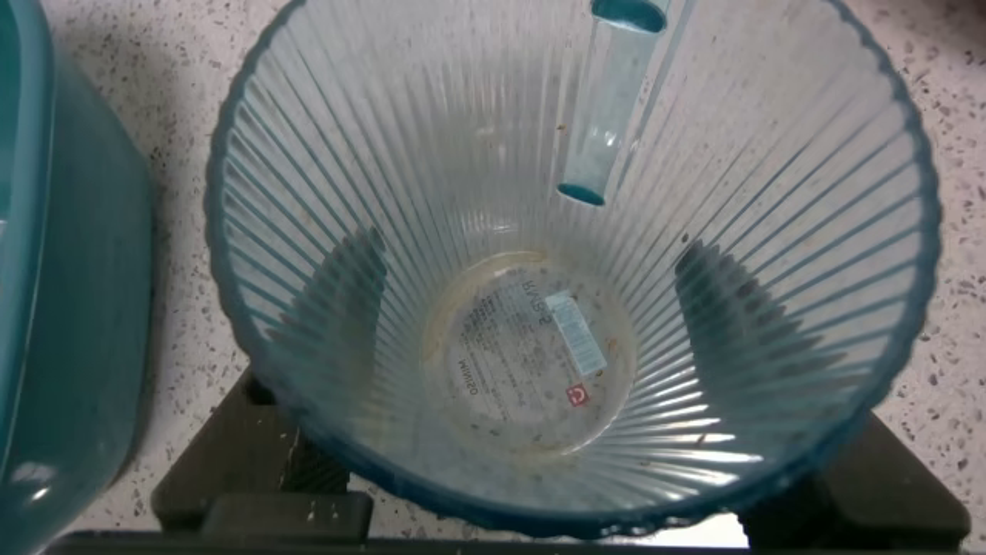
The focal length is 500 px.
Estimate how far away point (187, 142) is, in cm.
21.0
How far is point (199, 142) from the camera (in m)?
0.21
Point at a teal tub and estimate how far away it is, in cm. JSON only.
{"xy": [73, 168], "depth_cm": 13.6}
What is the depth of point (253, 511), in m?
0.06
